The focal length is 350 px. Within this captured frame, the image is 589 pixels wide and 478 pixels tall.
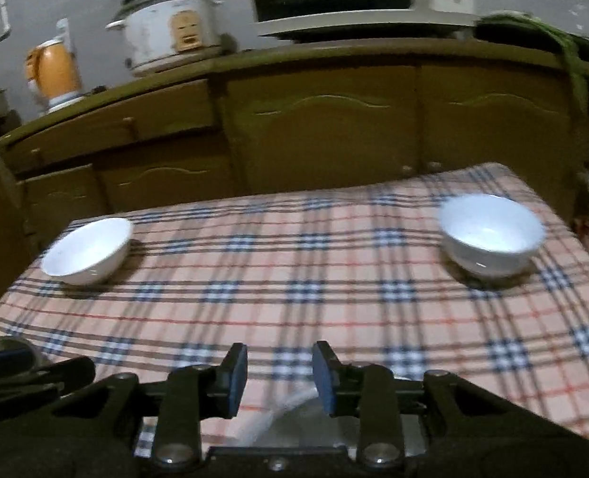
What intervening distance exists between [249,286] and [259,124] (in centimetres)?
40.1

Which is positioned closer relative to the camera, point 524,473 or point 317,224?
point 524,473

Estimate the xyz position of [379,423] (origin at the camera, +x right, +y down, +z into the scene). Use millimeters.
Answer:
(18, 37, 64)

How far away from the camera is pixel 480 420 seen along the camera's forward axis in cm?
5.9

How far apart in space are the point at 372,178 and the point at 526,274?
401 mm

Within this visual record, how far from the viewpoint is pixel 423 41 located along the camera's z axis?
1.787 ft

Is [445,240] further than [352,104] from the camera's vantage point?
No

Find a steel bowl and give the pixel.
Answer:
(303, 421)

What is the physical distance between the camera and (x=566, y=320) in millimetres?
280

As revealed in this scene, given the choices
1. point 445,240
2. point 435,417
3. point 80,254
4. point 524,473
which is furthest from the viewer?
point 80,254

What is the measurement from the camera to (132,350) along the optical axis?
0.338m

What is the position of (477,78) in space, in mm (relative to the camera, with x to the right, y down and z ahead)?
(349, -310, 559)

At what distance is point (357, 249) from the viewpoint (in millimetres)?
442

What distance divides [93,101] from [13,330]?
0.565 metres

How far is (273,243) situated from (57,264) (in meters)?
0.330

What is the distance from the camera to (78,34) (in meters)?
1.042

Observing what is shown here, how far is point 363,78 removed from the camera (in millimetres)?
607

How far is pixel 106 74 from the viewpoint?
1.129 m
